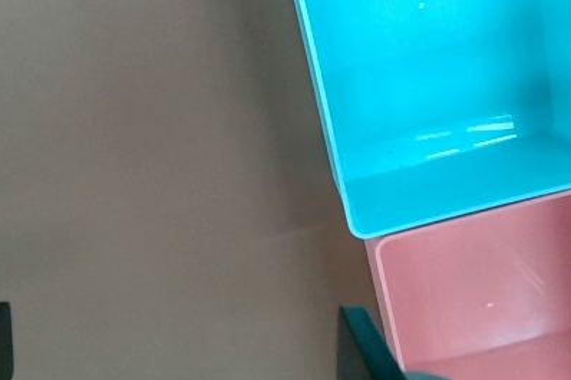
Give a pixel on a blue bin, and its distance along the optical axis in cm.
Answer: (444, 29), 51 centimetres
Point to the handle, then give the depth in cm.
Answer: I'd need a view that shows the handle, and this one doesn't.
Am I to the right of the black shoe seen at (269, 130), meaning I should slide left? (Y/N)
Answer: This image doesn't seem to have a black shoe in it.
